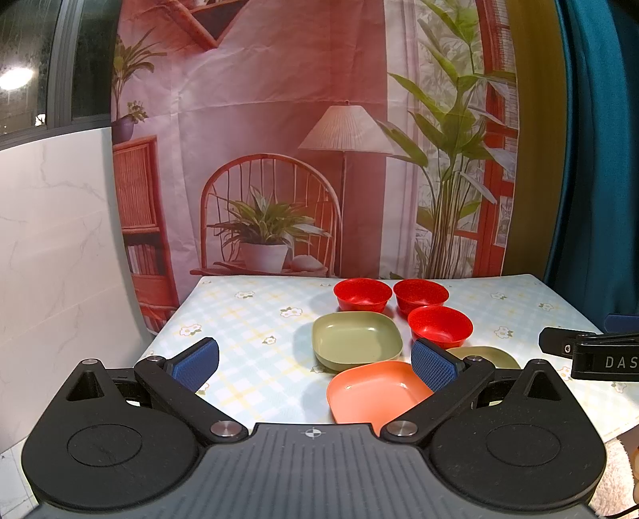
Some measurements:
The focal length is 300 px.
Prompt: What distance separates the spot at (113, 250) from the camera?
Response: 948 mm.

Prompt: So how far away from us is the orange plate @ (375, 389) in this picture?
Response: 389 mm.

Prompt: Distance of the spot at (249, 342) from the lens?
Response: 504 mm.

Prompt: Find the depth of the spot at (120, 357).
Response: 1011 mm.

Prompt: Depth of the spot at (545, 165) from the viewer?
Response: 680 mm.

